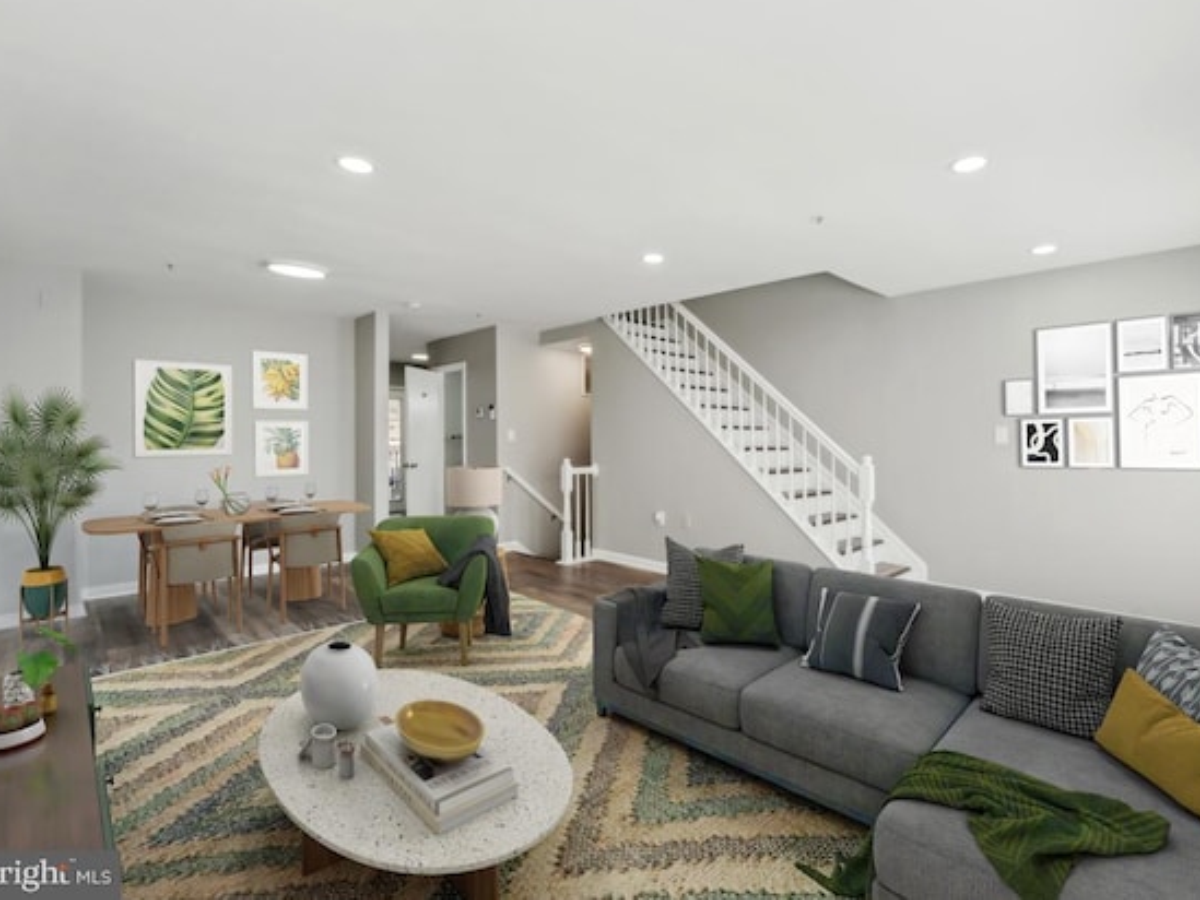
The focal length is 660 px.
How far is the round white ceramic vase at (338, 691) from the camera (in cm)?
214.5
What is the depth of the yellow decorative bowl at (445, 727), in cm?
194.9
